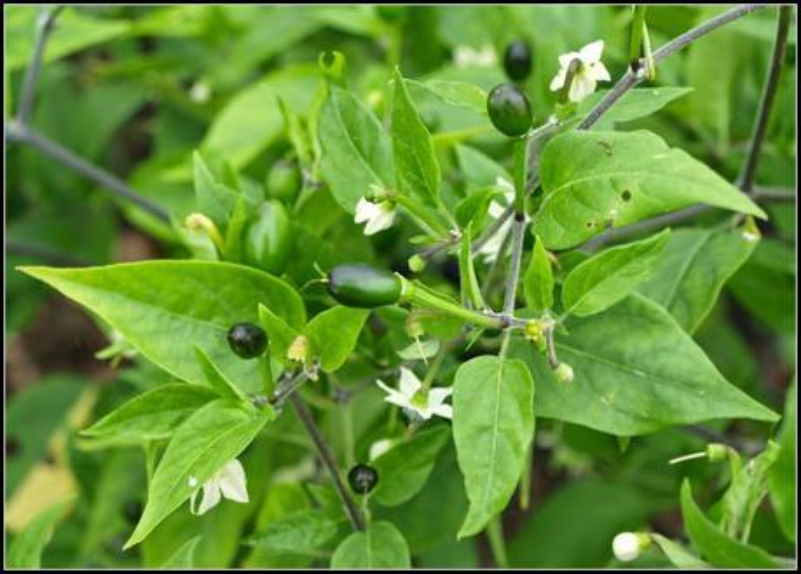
(1) how far is the plant stem located at 766,100 from the green stem located at 444,304 in real life
Solution: ~10.4 centimetres
(2) how far is the white flower located at 505,227 from the green unripe chilli pepper located at 363,287 in real life
Solution: ~5.6 centimetres
(3) how far is point 499,4 from the green leaf located at 178,309 in real life
Solution: ~19.2 centimetres
